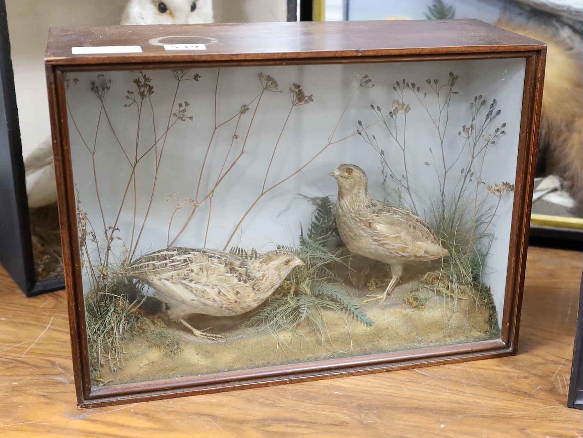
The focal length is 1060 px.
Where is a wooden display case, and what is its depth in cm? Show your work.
Position in the image: (265, 188)
Edge pixels: (62, 229), (534, 163)
Span in the image = sqrt((534 - 62)^2 + (229 - 163)^2) = 477 px
True span ≈ 41.1 cm
Depth = focal length * true span / span in the image = 1060 * 41.1 / 477 = 91.3 cm
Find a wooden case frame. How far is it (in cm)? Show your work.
Position in the image: (289, 51)
Edge pixels: (59, 208), (538, 117)
Span in the image = sqrt((538 - 59)^2 + (208 - 117)^2) = 488 px
True span ≈ 41.4 cm
Depth = focal length * true span / span in the image = 1060 * 41.4 / 488 = 89.9 cm
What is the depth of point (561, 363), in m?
0.973
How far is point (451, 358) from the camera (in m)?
0.970
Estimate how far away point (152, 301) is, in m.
0.912
